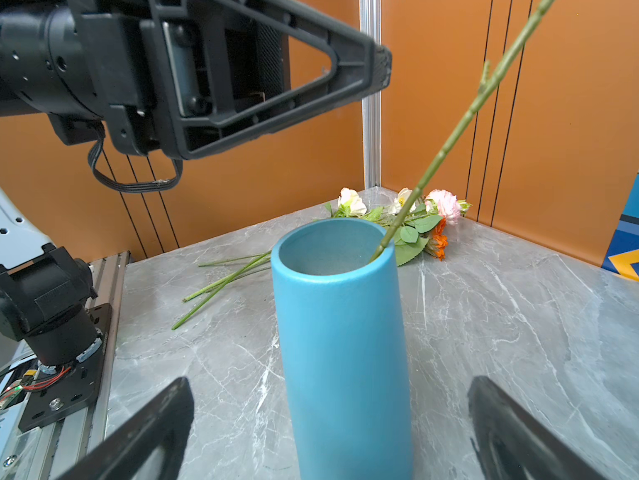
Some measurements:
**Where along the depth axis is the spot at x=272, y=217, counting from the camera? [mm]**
833 mm

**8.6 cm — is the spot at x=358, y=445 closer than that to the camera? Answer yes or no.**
No

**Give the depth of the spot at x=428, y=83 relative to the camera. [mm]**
667 mm

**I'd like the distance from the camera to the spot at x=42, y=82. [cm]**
14.8 cm

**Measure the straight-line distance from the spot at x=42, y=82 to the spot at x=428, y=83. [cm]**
72.4 cm

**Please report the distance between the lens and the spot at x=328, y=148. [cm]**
84.6 cm

